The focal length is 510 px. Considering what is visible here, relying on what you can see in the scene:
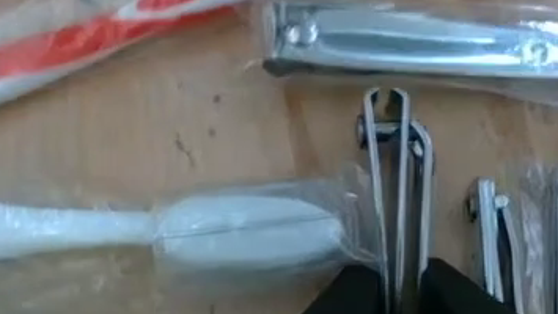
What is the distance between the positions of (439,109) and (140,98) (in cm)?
5.7

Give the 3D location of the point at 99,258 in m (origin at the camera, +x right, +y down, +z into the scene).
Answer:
(-0.032, 0.019, 0.097)

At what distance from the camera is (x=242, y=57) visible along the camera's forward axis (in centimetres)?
10.1

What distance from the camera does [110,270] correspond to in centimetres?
9.5

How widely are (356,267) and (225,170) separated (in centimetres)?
3.1

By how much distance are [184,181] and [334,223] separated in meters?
0.028

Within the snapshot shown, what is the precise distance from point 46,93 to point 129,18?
0.022 meters

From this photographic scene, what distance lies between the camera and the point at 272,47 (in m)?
0.096

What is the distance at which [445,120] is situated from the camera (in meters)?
0.096

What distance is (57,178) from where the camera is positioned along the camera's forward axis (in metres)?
0.102

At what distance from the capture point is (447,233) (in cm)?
9.2

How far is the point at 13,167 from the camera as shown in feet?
0.339

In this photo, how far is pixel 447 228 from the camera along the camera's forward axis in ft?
0.303

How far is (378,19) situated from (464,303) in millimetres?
54

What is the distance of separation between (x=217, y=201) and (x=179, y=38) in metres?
0.034

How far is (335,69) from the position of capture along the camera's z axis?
0.096 metres

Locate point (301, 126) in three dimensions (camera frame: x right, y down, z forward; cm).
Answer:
(0.5, -0.6, 9.8)

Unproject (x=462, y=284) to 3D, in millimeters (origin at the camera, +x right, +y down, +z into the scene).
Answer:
(32, 23, 85)
